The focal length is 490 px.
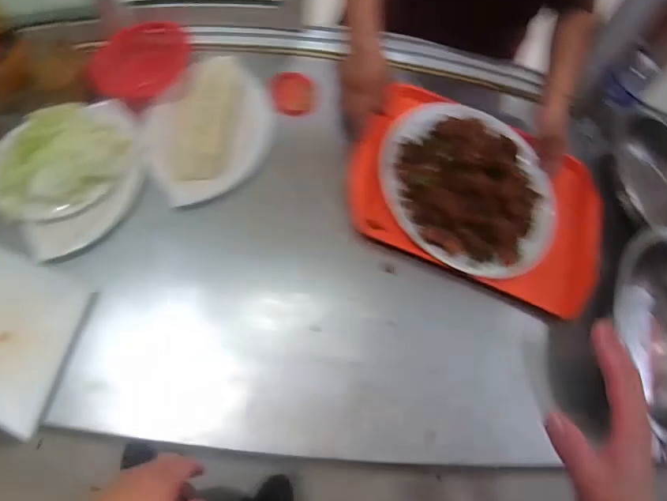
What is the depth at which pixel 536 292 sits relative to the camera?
2.291 ft

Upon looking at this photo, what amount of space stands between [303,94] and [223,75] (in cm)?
13.1

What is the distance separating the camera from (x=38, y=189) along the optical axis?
0.595m

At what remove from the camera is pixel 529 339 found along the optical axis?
0.689 m

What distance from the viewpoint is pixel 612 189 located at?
0.847m

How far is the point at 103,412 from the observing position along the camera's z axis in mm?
583

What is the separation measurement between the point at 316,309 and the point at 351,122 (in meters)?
0.293

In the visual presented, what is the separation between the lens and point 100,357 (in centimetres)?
60.4

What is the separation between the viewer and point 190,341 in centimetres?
64.7

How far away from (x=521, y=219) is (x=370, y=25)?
0.368 metres

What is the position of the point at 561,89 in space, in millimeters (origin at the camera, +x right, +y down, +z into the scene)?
(401, -281, 737)

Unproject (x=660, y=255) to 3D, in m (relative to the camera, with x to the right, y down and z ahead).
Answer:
(0.653, -0.020, 0.797)

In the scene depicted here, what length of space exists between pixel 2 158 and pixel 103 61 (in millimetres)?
249

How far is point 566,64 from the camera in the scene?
728mm

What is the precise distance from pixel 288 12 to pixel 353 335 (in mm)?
537

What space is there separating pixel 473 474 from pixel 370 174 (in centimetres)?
105.8

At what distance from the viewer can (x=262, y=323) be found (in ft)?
2.162

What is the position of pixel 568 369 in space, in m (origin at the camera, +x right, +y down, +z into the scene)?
(0.409, 0.180, 0.738)
